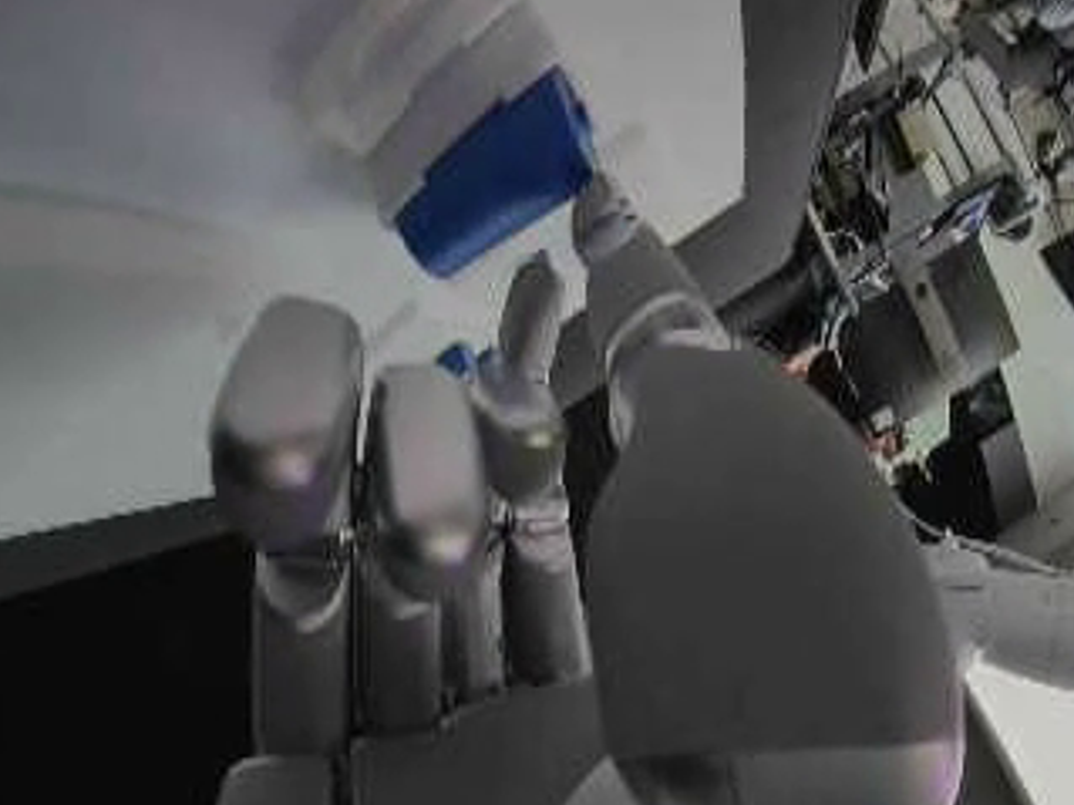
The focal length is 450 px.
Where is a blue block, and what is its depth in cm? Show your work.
Pixel: (526, 156)
Opposite edges: (466, 131), (529, 223)
Span in pixels = sqrt((529 - 466)^2 + (223 - 131)^2) = 112 px
Physical span ≈ 2.8 cm
Distance from the camera = focal length * physical span / span in pixels = 450 * 2.8 / 112 = 11.2 cm
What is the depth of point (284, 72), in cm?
8.5
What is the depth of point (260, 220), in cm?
11.8
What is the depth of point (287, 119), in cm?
9.6
